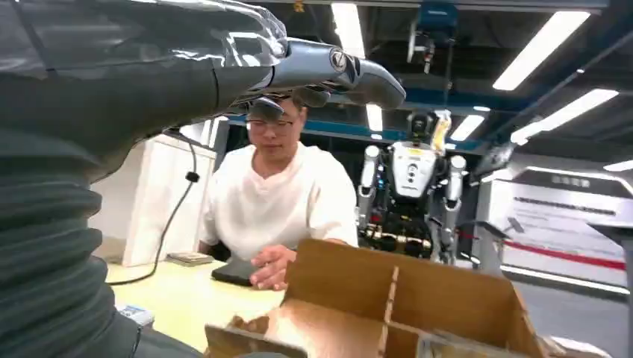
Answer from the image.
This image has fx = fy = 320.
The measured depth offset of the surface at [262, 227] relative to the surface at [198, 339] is 20.1 in.
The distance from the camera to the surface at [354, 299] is 12.5 in.
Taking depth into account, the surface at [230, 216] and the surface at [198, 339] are 21.5 in apart.
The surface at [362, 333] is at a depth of 11.1 in.
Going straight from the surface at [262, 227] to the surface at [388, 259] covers 24.0 in.
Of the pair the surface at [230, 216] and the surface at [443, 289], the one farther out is the surface at [230, 216].
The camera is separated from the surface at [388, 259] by 12.3 in.
